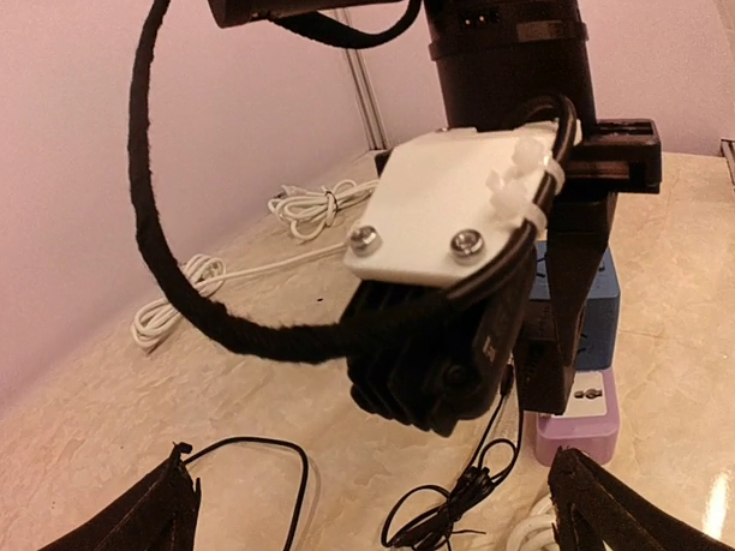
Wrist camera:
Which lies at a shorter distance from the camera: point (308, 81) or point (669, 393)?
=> point (669, 393)
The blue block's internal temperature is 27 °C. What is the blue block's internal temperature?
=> 27 °C
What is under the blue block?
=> a purple block with a socket
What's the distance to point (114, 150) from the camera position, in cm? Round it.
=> 53 centimeters
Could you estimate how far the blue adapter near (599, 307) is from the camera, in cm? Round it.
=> 20 centimeters
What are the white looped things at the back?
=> coiled white cables
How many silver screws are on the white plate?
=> two
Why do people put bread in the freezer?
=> Freezing bread keeps it from going stale or mouldy for longer.
